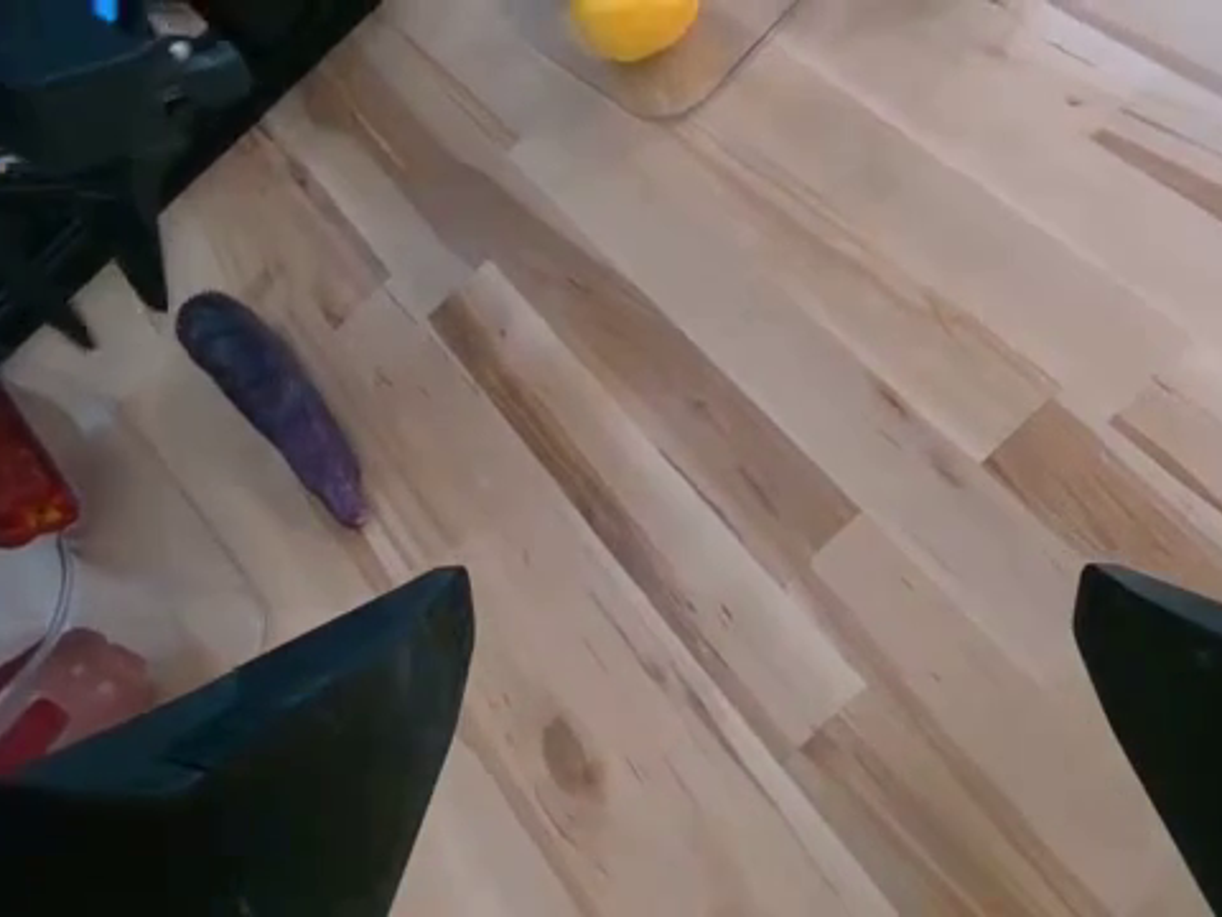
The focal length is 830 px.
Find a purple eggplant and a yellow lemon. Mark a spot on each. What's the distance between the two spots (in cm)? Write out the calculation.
Purple eggplant: at (230, 342), depth ~ 41.4 cm
Yellow lemon: at (632, 39), depth ~ 39.2 cm
Offset across the image ~ 24.9 cm
Depth offset = 41.4 - 39.2 = 2.2 cm
Distance = sqrt(offset across the image**2 + depth offset**2) = sqrt(24.9**2 + 2.2**2) = 25.0 cm
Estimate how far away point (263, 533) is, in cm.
41.1
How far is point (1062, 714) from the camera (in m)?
0.283
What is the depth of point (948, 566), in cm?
31.0
